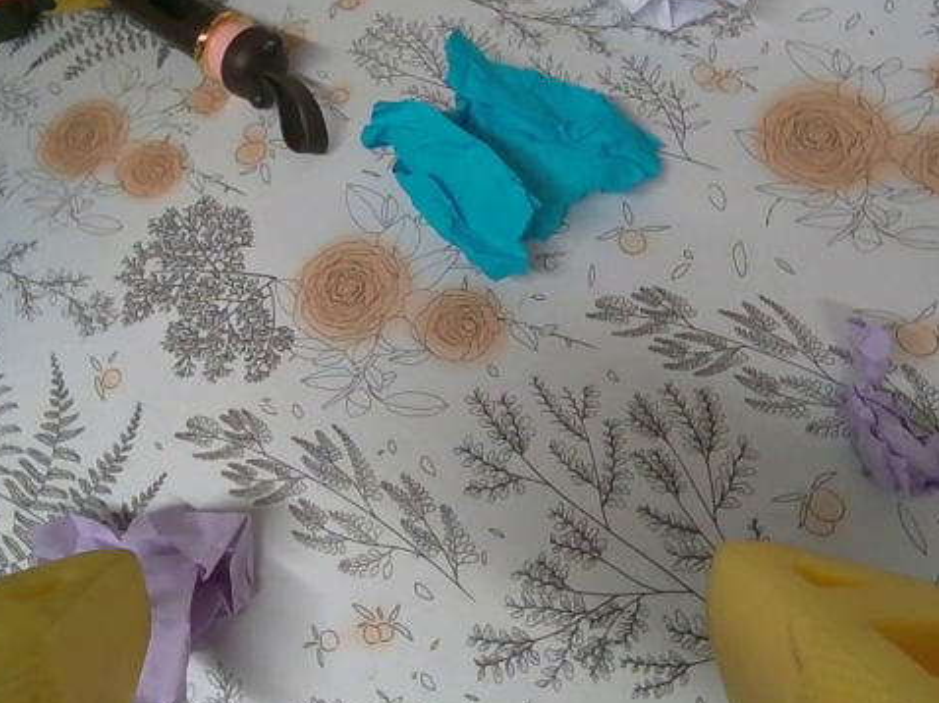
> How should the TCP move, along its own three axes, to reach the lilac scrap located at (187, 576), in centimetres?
left by 6.5 cm, then down by 9.1 cm, then forward by 9.0 cm
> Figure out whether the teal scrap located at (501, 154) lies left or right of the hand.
right
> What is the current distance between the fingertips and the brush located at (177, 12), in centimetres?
28.6 cm
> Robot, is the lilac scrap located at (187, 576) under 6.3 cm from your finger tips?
no
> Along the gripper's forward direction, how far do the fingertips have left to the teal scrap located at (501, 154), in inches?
7.6 in
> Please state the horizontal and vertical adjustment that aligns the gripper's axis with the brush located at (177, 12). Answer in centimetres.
left by 9.8 cm, then up by 4.2 cm
